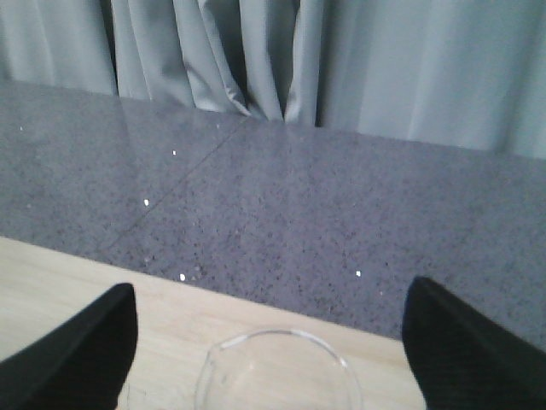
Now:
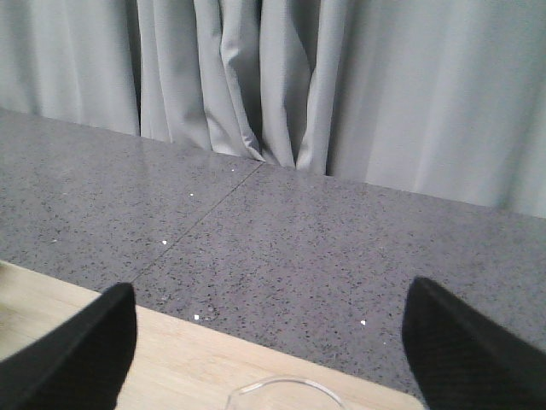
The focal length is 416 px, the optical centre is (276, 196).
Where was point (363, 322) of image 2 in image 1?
[358, 273]
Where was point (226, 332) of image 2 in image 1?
[214, 290]
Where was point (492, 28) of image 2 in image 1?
out of view
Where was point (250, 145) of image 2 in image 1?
[234, 99]
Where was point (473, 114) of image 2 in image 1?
[470, 51]
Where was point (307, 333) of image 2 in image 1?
[300, 287]
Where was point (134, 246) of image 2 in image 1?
[114, 208]
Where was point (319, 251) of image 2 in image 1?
[310, 204]
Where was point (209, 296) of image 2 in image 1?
[195, 255]
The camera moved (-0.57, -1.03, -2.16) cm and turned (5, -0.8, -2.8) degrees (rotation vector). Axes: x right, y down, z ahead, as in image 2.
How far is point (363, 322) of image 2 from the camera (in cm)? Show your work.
Match in image 1: (358, 273)
Lens distortion: small
Without the rotation = (358, 273) rotated by (-5, 0.8, 2.8) degrees = (361, 316)
Parallax in y = 316 - 322 = -6 px, too small to triangulate
Depth by eye ≈ 30.2 cm
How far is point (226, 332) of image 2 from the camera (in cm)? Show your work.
Match in image 1: (214, 290)
Lens distortion: small
Without the rotation = (214, 290) rotated by (-5, 0.8, 2.8) degrees = (213, 326)
Parallax in x = 213 - 226 = -13 px
Pixels from centre = 213 - 276 = -63 px
Depth = (focal length · move right - pixels from centre · move ahead) / parallax = (416 · (-0.57) - (-63) · (-2.16)) / (-13) = (-237.12 - 136.08) / (-13) = -373.2 / (-13) = 28.7 cm
